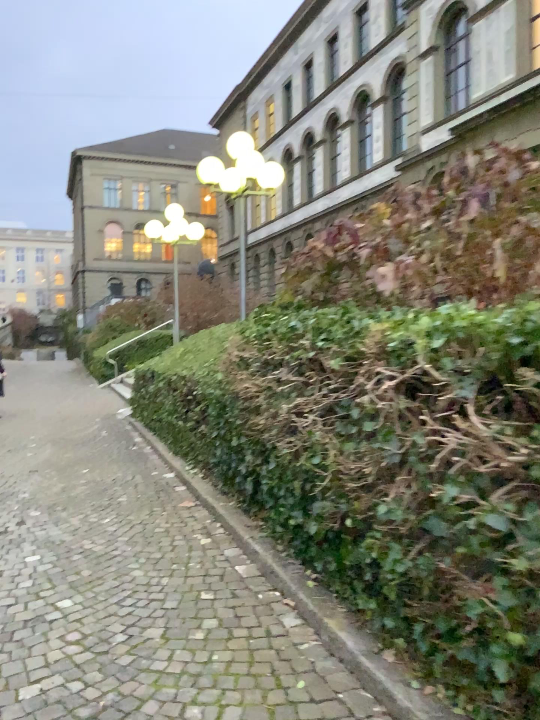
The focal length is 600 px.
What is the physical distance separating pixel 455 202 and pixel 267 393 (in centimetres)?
172

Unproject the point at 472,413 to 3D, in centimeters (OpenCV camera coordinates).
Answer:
(80, 24, 234)

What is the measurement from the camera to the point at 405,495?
2.49 m

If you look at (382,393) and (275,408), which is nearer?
(382,393)

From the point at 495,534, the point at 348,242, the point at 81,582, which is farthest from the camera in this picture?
the point at 348,242

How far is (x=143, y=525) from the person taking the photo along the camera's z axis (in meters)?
4.49

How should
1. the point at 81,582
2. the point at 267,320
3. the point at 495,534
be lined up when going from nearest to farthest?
1. the point at 495,534
2. the point at 81,582
3. the point at 267,320

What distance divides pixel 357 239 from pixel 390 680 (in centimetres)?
254

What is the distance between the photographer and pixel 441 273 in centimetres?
369

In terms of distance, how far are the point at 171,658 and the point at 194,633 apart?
0.76 ft

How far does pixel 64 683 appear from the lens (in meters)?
2.48

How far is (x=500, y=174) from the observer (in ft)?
11.9

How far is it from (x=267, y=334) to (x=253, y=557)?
4.87ft

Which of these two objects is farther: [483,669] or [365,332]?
[365,332]

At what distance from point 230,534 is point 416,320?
2.32m

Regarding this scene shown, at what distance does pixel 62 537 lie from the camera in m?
4.30

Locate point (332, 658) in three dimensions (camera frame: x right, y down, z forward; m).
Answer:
(0.28, 1.36, 2.65)

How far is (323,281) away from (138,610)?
2.53m

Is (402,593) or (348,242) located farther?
(348,242)

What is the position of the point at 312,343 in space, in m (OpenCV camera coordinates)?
(0.26, -0.05, 3.62)

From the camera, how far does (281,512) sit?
368 centimetres

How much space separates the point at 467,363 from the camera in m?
2.30

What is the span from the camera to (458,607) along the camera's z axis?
213cm
